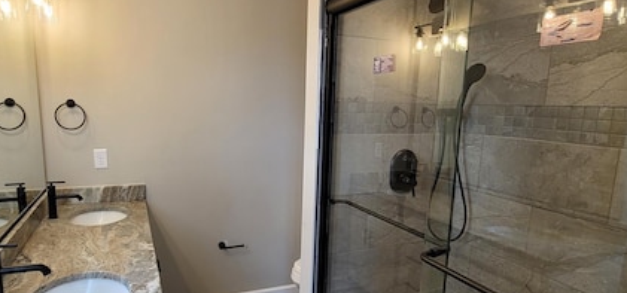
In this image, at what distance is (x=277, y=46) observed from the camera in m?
2.73

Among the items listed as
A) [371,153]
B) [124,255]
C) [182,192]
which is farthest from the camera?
[182,192]

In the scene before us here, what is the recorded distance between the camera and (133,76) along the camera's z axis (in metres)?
2.34

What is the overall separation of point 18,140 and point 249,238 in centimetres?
163

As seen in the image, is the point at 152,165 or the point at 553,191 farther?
the point at 152,165

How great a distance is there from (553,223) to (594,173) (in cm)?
27

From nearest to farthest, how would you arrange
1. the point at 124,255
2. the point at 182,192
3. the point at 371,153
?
the point at 124,255 → the point at 371,153 → the point at 182,192

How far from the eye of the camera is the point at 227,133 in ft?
8.66

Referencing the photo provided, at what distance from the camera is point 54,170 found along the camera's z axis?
2.19 metres

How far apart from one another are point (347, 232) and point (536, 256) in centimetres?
87

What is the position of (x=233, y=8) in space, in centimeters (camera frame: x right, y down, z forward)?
(-57, -94, 257)

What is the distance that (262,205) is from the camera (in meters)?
2.82

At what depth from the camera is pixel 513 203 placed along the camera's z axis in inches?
73.0

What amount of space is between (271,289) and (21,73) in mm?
2209

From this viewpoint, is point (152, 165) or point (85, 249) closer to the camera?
point (85, 249)

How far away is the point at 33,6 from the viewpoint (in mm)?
2024

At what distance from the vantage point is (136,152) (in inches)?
94.2

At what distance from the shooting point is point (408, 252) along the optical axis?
2.16 meters

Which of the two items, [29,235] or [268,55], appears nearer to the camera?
[29,235]

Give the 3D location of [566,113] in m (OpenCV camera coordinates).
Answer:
(1.04, -0.13, 1.68)

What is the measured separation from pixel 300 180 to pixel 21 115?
72.4 inches

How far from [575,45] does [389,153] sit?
94cm

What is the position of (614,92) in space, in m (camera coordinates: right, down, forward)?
(1.11, -0.19, 1.53)
